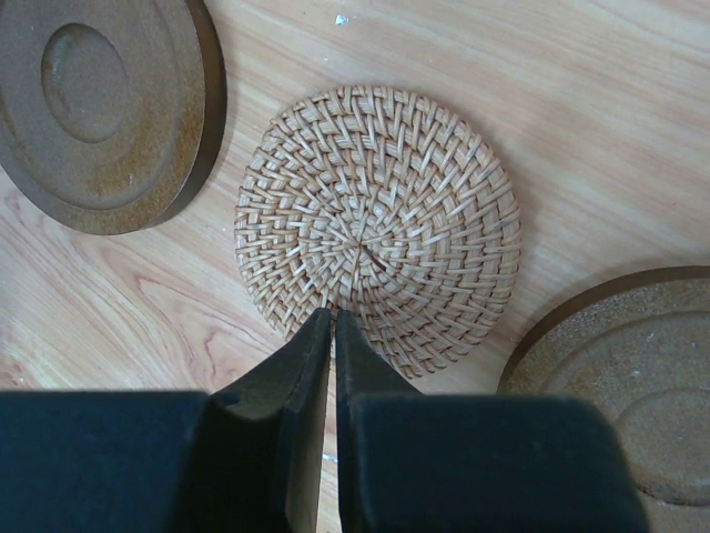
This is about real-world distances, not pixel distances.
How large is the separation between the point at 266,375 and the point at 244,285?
0.085 metres

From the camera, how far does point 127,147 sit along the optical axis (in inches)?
6.18

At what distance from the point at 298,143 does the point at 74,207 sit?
0.099 meters

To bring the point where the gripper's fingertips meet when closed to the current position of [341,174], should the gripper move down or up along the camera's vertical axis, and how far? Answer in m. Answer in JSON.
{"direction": "up", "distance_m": 0.048}

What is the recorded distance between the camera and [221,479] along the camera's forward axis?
0.035m

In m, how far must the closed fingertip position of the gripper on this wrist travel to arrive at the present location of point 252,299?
0.033

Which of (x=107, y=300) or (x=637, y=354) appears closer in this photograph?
(x=637, y=354)

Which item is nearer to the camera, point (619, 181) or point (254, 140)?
point (619, 181)

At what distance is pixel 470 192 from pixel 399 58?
0.046 m

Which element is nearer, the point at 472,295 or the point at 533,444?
the point at 533,444

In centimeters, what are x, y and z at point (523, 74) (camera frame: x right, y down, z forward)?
(4.8, -5.3, 12.0)

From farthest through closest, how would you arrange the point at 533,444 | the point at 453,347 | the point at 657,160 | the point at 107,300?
the point at 107,300 > the point at 453,347 > the point at 657,160 > the point at 533,444

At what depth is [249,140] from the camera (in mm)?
151

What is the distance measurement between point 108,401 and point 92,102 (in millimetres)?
163

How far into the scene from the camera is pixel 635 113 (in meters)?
0.114

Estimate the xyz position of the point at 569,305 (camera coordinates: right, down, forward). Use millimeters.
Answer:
(66, 13, 130)

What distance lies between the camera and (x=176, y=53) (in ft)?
0.457

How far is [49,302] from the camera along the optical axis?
0.207m

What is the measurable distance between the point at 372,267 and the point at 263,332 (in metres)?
0.057

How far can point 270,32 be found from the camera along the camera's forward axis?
5.43 inches

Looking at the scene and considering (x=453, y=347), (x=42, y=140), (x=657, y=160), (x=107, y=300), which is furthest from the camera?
(x=107, y=300)

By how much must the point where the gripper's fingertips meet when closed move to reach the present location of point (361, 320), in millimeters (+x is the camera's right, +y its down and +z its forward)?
(10, 0, -1)

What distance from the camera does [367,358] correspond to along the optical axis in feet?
0.324

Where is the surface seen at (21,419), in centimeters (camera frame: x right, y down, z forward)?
(-2.5, 1.2, 3.2)

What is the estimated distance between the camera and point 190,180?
0.152m

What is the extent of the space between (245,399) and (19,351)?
8.63 inches

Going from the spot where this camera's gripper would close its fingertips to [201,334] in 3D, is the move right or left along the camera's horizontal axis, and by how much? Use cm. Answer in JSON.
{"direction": "left", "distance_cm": 5.7}
